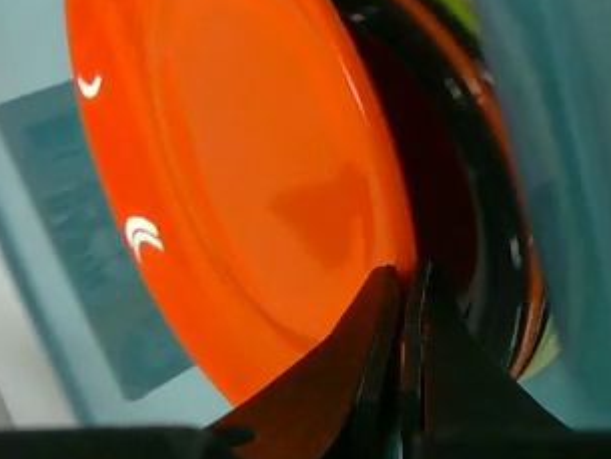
distance camera to the spot at pixel [539, 15] (centimeters): 18.9
depth of the spot at pixel [203, 121] (centimeters): 22.1
the spot at pixel [539, 15] / the spot at pixel [279, 429] distance (centimeters): 14.6
camera-to-spot at pixel [319, 105] distance (centimeters): 17.8
the spot at pixel [399, 297] z distance from camera (centimeters): 12.4
the spot at pixel [129, 183] depth (from camera) (centimeters): 25.2
viewer distance to the spot at pixel [17, 209] (centimeters): 30.3
est. distance the spot at pixel [203, 121] to the spot at pixel [17, 209] (centimeters): 11.3
